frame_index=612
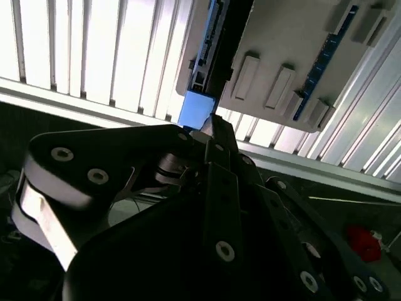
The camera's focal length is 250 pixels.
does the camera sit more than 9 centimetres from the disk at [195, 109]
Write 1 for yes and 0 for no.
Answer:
1
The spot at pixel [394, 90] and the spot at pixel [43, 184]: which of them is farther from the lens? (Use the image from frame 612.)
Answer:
The spot at pixel [394, 90]
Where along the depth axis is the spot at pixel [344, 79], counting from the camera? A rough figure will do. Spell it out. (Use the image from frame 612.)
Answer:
Thirty-one centimetres
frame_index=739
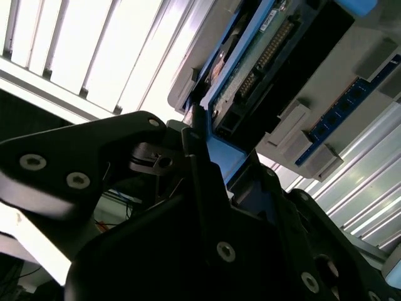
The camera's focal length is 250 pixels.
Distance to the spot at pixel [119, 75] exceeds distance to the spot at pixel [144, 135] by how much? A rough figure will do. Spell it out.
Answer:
Fifteen centimetres
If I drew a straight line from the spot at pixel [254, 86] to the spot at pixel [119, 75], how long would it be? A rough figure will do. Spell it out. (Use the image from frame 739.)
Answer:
Eighteen centimetres
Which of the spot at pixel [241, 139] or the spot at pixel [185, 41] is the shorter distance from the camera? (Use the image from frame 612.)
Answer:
The spot at pixel [185, 41]
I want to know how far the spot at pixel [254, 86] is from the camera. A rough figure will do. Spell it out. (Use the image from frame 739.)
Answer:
Twelve centimetres
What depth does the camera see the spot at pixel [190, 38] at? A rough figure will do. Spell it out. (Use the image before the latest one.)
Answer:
Twenty-nine centimetres
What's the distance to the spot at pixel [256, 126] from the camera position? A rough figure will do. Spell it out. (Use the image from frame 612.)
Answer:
Thirty-five centimetres
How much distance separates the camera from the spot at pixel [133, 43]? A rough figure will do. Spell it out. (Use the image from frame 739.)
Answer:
Twenty-four centimetres
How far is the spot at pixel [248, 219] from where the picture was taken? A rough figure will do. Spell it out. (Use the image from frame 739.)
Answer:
Nine centimetres
